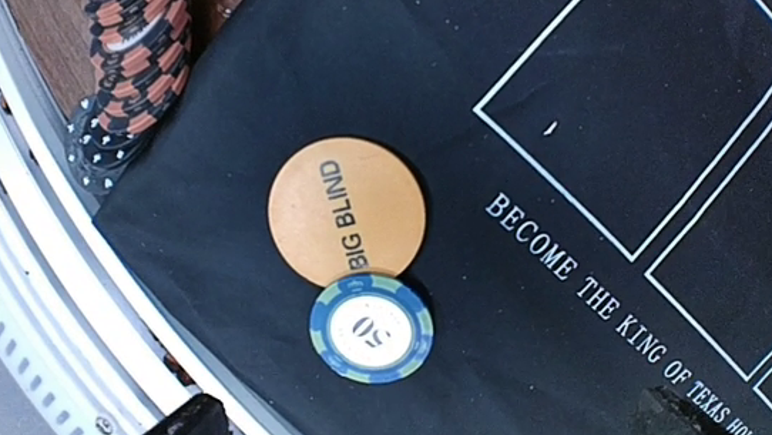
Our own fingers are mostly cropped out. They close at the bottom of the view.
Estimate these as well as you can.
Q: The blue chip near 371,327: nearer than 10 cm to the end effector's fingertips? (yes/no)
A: yes
